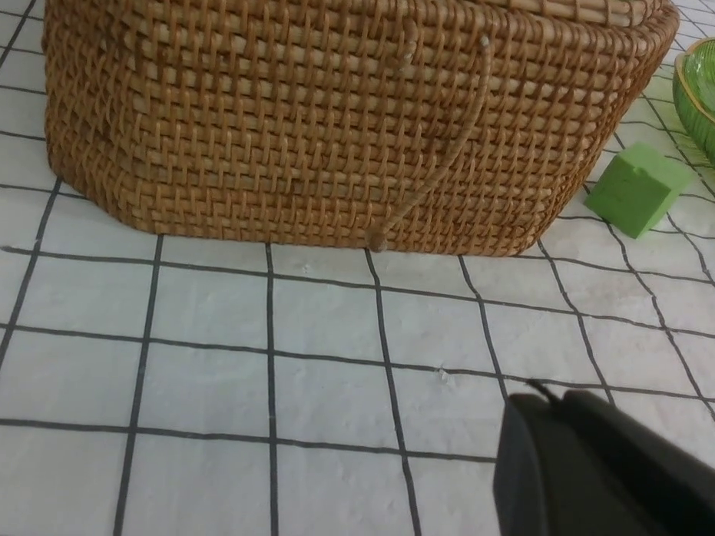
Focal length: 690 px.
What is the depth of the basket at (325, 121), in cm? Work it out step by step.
Real size ≈ 25.2 cm
Edges: (45, 119), (620, 119)
Size in pixels = 620 − 45 = 575 px
Depth = focal length × real size ÷ size in pixels = 690 × 25.2 ÷ 575 = 30.2 cm
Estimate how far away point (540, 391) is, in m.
0.288
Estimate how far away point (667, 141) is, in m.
0.487
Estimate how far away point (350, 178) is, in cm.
30.0
